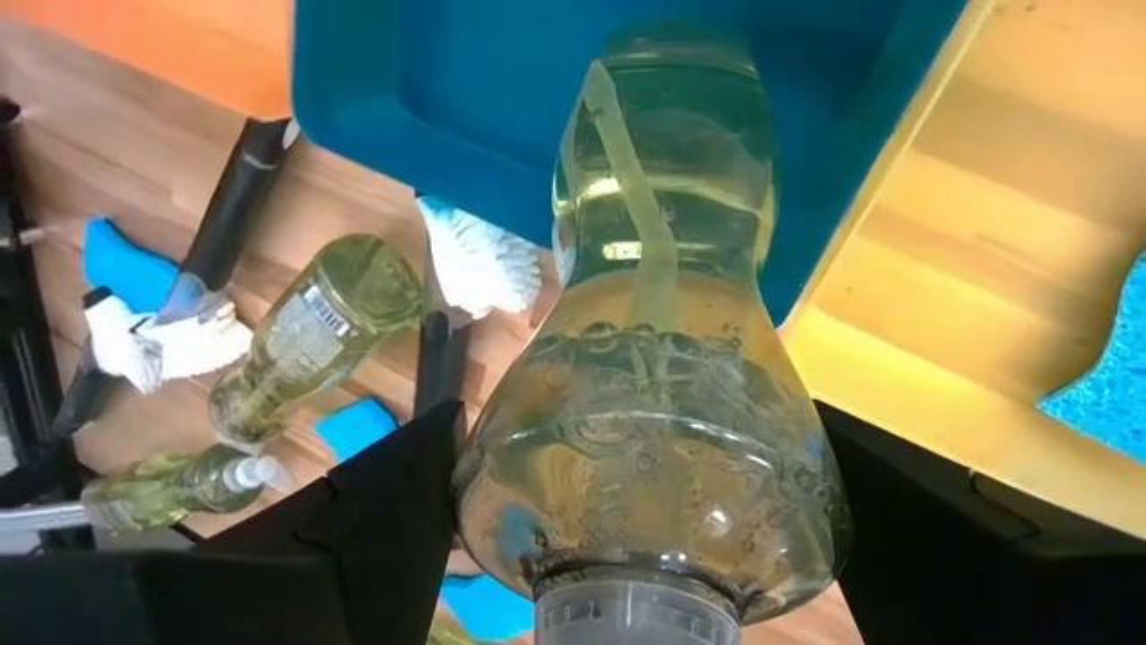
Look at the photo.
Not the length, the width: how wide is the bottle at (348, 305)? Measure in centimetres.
6.0 cm
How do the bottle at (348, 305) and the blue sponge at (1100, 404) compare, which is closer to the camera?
the blue sponge
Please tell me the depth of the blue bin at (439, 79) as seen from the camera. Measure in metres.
0.322 m
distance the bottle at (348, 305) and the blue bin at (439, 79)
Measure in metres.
0.137 m
